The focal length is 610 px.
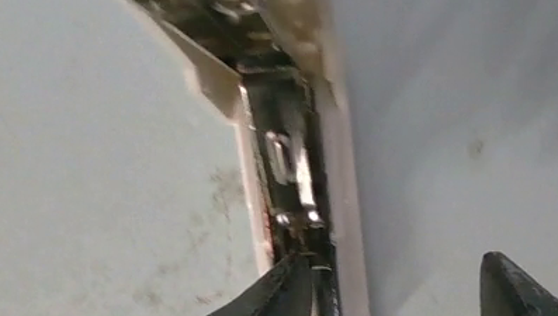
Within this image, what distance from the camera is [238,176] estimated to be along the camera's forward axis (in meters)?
0.17

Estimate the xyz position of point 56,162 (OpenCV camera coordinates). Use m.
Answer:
(-0.058, 0.001, 0.177)

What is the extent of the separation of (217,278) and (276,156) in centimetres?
6.3

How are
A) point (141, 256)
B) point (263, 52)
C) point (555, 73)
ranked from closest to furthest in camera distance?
point (263, 52) → point (555, 73) → point (141, 256)

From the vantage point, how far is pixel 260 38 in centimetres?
10.3

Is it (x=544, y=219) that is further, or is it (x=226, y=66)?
(x=544, y=219)

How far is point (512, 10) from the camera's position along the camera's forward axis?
15.6cm

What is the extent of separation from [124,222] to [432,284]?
0.09 metres

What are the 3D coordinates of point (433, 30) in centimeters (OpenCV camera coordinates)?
(4.1, -3.4, 15.9)

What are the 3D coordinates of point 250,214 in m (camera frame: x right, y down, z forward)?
(-0.007, 0.016, 0.176)

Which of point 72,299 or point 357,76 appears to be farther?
point 72,299

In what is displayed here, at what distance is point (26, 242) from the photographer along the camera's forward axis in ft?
0.60

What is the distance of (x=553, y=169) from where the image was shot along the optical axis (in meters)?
0.17

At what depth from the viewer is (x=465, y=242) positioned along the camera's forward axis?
17.2cm

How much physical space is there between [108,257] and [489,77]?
119mm

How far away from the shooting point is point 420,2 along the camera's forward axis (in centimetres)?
15.8

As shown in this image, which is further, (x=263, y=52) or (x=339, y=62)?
(x=339, y=62)

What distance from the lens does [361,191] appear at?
0.17 metres

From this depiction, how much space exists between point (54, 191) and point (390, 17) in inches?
4.04

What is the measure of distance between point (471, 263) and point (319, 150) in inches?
2.85

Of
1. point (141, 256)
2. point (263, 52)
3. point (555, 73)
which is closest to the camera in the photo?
point (263, 52)

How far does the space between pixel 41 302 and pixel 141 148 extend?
56 mm

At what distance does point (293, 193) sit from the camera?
0.14 meters
